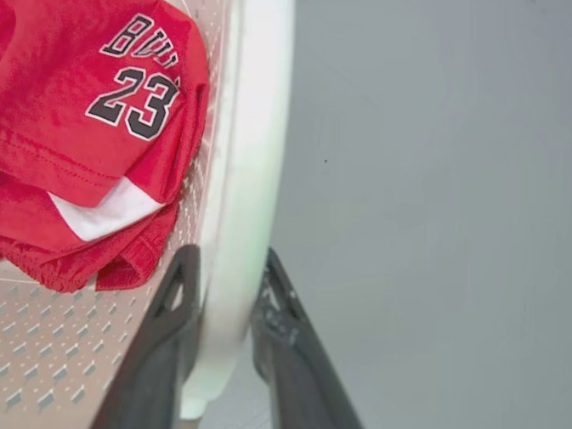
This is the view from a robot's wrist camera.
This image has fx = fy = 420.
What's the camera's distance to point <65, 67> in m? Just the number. 0.185
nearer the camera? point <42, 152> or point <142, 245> point <42, 152>
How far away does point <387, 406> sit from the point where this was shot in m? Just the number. 0.339
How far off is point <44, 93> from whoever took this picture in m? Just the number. 0.180
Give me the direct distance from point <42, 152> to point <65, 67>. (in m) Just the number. 0.042
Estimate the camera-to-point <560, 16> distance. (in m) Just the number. 0.379
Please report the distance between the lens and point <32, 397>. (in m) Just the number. 0.152
